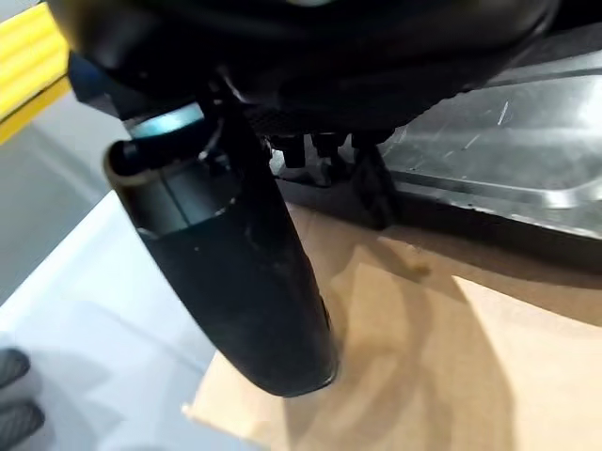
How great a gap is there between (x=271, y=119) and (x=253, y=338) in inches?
2.10

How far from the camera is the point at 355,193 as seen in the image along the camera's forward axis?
0.403 ft

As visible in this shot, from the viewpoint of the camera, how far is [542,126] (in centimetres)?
11.3

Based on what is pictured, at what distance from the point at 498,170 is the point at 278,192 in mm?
93

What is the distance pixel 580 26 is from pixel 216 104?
19.4 centimetres

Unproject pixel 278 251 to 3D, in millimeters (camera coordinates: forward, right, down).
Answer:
(61, -5, 4)

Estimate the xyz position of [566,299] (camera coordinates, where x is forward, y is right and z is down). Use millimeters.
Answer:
(80, 76, 19)

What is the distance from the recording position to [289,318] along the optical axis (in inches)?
2.60

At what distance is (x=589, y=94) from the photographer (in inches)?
4.38

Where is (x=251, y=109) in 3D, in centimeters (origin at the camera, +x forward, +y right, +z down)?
(6.5, -1.1, -2.8)

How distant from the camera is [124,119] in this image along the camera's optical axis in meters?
0.05

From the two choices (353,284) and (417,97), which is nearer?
(417,97)

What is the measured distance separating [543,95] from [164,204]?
0.16 m

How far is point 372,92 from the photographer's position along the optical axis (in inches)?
2.36

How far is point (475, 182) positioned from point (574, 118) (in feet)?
0.15

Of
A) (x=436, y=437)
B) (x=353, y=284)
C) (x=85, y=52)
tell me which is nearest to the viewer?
(x=85, y=52)

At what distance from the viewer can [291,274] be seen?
6.3 centimetres

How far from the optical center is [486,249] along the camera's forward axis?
10.2 cm

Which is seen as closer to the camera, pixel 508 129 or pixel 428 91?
pixel 428 91

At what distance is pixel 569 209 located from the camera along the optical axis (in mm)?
89

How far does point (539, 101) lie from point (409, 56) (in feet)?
0.36

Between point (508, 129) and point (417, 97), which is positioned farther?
point (508, 129)

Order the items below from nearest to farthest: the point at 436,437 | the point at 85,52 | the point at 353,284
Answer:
the point at 85,52
the point at 436,437
the point at 353,284
